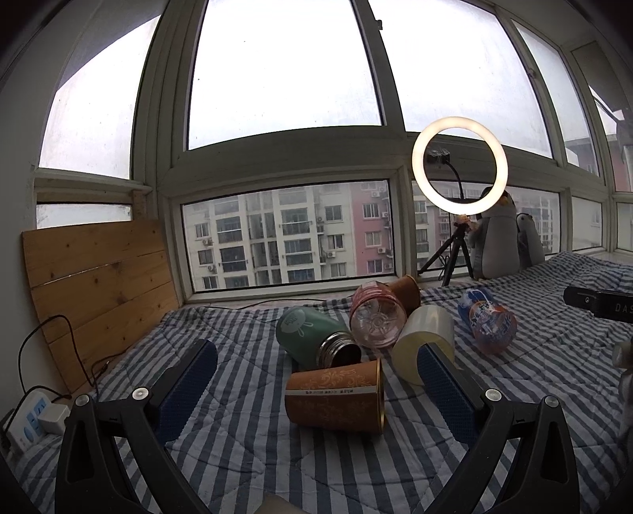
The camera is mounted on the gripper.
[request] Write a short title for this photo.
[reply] Assorted Cups by the Window
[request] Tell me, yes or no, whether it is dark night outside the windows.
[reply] No, it's daylight.
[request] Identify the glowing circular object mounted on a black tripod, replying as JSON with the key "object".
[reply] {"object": "ring light"}
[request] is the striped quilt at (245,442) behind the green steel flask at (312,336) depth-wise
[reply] no
